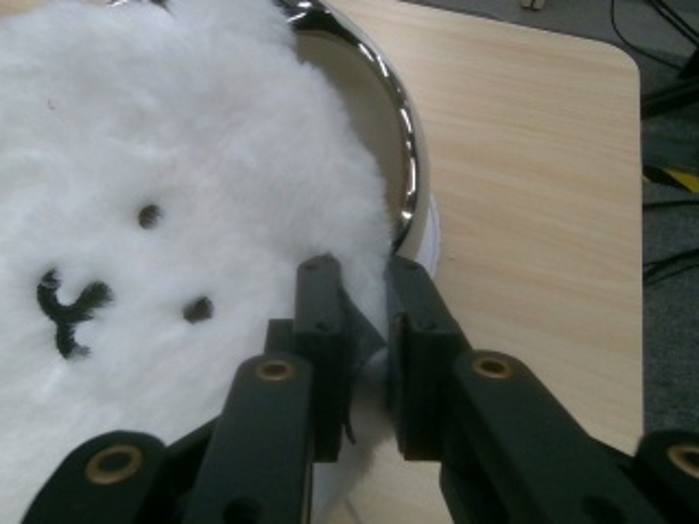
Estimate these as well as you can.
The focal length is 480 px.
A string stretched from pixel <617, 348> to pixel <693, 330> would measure 91.5 centimeters.
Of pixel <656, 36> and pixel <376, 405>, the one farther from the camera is pixel <656, 36>.
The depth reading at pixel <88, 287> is 10.0 centimeters.
